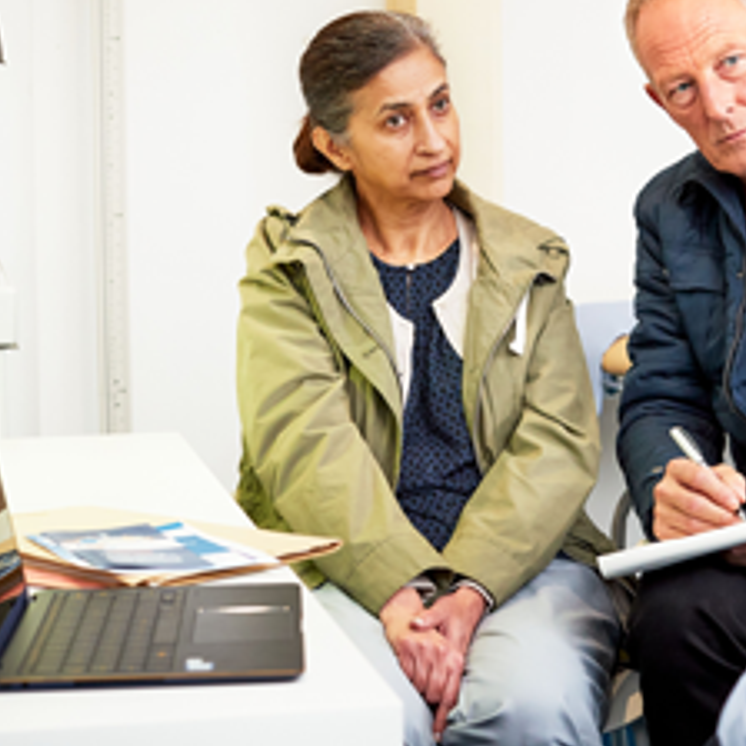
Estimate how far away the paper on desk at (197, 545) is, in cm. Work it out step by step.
Opposite edges: (16, 545), (340, 545)
Real size ~ 30.2 cm
Size in the image = 340 - 16 = 324 px
Focal length ~ 1470 px
Distance = focal length * real size / size in the image = 1470 * 30.2 / 324 = 137.0 cm
